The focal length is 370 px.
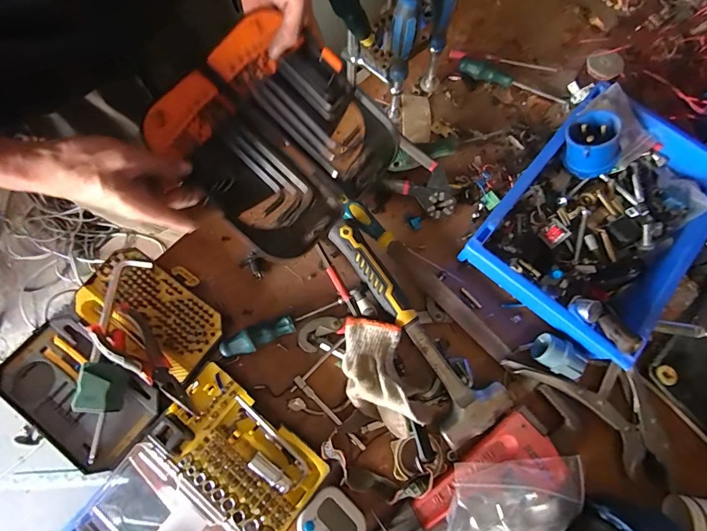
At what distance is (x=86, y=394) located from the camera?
40.6cm

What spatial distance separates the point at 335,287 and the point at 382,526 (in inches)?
10.83

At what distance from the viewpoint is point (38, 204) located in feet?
4.14

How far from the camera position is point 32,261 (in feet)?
3.97

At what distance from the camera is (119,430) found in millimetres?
438

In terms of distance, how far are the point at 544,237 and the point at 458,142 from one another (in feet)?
0.62

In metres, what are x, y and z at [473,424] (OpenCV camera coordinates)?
(0.134, 0.178, 0.415)

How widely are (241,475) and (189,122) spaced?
382 mm

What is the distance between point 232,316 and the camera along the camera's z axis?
19.00 inches

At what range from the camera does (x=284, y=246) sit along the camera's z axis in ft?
1.27

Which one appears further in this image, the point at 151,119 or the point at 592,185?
the point at 592,185

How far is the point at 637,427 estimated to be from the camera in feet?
1.45

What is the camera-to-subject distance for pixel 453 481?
42.2 cm

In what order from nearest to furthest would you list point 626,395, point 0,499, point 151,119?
point 151,119 < point 626,395 < point 0,499

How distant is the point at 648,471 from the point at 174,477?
0.55m

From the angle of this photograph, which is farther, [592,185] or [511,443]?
[592,185]

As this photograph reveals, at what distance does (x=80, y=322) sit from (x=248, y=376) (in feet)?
0.70

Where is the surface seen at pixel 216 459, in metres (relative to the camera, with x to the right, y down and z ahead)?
(-0.151, 0.213, 0.409)

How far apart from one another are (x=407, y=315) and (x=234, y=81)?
32.5cm

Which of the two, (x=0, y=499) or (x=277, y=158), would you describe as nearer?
(x=277, y=158)

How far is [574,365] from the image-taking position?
1.425 ft

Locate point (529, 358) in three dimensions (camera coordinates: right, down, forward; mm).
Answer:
(217, 115, 457)

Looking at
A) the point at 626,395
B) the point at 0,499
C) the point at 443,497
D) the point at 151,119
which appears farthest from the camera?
the point at 0,499
